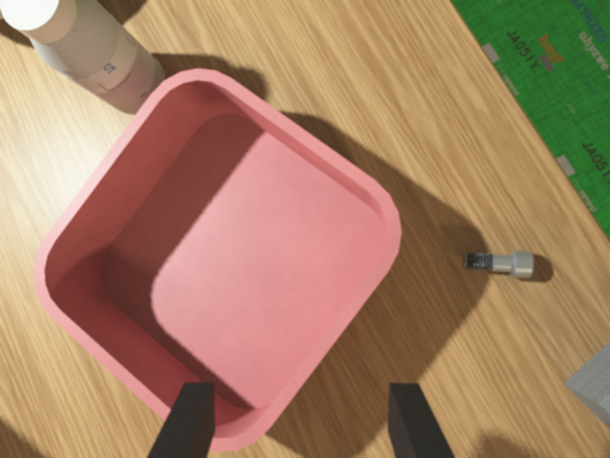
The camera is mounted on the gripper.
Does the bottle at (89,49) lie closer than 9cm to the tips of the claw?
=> No.
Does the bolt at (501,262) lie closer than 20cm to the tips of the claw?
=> Yes.
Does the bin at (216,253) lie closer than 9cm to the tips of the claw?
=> No.
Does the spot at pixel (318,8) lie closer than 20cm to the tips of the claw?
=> No.
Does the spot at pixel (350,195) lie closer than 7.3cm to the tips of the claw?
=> No.
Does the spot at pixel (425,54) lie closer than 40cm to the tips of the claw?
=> Yes.
